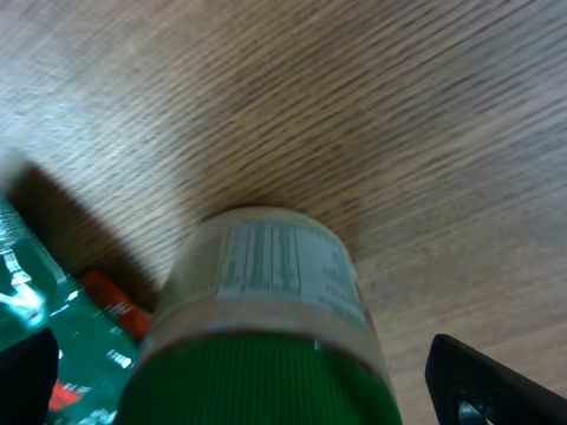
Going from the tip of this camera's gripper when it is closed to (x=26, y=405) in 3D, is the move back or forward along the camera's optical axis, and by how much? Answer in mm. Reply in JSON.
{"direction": "back", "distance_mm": 17}

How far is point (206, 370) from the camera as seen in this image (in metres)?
0.071

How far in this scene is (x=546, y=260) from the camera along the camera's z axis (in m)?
0.146

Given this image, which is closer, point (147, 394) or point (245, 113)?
point (147, 394)

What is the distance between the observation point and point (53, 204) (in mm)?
132

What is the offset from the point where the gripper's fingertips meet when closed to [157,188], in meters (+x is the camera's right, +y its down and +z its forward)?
(-0.033, -0.043, 0.035)

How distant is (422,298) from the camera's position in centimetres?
15.3

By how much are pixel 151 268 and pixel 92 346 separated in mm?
38

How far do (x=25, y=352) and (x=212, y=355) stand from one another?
41 mm

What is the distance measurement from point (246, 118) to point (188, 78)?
0.021 metres

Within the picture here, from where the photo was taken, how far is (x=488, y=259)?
145 mm

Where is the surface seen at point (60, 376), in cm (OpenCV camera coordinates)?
(-9.1, 6.7, 14.8)

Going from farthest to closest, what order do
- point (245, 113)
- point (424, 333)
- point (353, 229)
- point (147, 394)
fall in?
point (424, 333)
point (353, 229)
point (245, 113)
point (147, 394)

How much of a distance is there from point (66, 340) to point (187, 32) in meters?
0.119

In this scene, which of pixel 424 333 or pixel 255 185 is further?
pixel 424 333

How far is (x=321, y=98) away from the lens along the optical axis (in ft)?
0.383

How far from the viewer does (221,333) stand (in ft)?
0.255

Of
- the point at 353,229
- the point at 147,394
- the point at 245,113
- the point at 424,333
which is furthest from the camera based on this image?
the point at 424,333

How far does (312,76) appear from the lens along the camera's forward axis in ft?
0.372

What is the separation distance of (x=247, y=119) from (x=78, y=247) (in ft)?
0.271

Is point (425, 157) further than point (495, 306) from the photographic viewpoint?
No

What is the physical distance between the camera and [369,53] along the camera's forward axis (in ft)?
0.365

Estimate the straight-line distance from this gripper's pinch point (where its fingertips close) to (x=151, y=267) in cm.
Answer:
6.6

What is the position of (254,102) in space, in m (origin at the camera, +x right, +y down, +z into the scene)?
(-0.009, -0.034, 0.117)

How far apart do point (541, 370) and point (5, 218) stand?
21.6 cm

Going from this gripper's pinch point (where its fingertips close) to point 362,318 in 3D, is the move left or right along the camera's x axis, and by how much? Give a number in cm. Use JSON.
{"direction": "right", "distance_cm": 3.0}

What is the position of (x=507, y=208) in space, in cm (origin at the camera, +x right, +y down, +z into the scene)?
(7.4, -0.1, 13.5)
